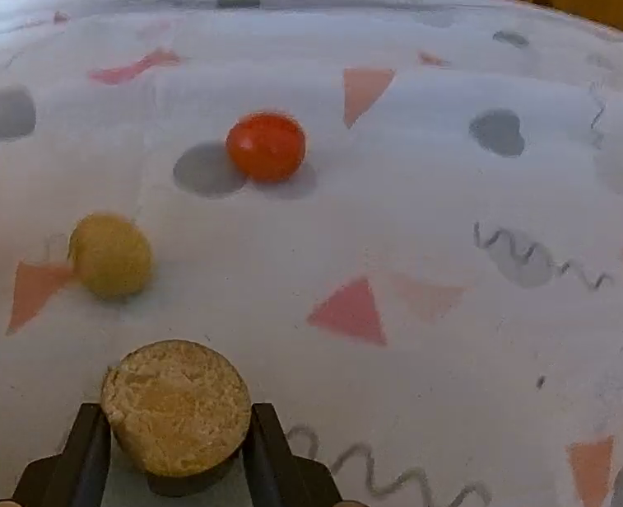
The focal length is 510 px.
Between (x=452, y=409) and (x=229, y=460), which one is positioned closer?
(x=229, y=460)

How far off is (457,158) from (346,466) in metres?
0.147

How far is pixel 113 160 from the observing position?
197 millimetres

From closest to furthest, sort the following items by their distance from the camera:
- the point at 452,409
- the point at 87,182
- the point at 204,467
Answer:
the point at 204,467
the point at 452,409
the point at 87,182

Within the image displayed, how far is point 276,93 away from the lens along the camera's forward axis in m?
0.211

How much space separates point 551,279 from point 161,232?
0.149m

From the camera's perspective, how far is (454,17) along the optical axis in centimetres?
32.1

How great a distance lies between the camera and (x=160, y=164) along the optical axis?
0.199 metres

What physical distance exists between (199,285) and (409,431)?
0.080 m

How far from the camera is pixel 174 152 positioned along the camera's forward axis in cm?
20.5

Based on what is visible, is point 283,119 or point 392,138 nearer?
point 283,119

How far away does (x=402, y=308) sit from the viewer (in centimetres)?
16.5

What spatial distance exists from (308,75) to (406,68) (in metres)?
0.046

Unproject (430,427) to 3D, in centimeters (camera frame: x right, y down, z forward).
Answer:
(3.6, 4.8, 13.7)

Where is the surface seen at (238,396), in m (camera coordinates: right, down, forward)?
(-0.015, 0.030, 0.105)

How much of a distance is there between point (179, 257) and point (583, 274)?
159 mm

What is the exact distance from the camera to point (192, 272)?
0.541ft

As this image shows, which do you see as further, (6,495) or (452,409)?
(452,409)

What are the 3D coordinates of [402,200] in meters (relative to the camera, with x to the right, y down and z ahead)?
(0.037, -0.021, 0.200)

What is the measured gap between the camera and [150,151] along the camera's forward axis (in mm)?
203

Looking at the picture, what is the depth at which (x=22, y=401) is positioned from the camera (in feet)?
0.403

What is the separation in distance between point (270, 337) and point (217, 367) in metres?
0.044

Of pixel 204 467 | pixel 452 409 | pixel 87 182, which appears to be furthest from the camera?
pixel 87 182
